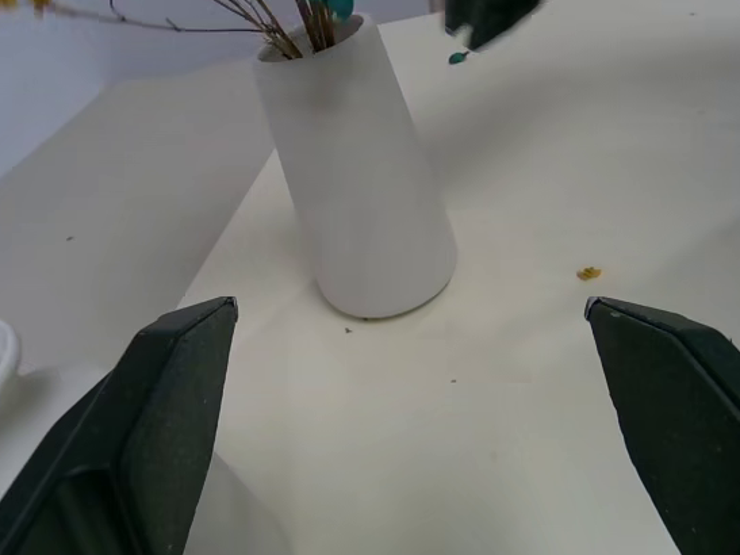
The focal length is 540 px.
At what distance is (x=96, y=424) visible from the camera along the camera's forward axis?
6.2 cm

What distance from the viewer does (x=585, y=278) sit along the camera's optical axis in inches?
10.19

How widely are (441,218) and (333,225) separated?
6.1cm

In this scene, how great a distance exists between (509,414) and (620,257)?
101 mm

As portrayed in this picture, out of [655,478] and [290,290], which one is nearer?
[655,478]

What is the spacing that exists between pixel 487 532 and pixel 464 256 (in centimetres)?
14.8

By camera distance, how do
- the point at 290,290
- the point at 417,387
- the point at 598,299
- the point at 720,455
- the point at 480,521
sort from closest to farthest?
1. the point at 720,455
2. the point at 598,299
3. the point at 480,521
4. the point at 417,387
5. the point at 290,290

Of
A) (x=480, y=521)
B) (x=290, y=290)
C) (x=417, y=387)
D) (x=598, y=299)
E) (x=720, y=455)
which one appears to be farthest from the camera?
(x=290, y=290)

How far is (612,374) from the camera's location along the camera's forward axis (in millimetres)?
96

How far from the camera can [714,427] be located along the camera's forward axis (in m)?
0.07

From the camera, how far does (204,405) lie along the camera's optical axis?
0.275ft

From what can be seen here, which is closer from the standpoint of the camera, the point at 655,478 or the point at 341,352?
the point at 655,478

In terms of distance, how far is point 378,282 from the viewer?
9.98 inches

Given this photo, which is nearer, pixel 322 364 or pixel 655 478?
pixel 655 478

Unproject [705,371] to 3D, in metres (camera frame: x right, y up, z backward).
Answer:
(0.044, -0.012, -0.070)

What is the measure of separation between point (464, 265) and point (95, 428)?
0.24 meters

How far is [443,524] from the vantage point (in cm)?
19.7

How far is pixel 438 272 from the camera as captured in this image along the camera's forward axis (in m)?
0.27

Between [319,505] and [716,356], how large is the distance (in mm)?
180

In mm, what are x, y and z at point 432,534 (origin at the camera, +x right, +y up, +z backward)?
(23, -95, -196)

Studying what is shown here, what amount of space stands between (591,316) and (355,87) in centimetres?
13.9

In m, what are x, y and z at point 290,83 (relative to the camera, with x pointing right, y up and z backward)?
(-0.030, 0.074, -0.202)

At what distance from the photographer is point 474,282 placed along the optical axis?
0.916ft
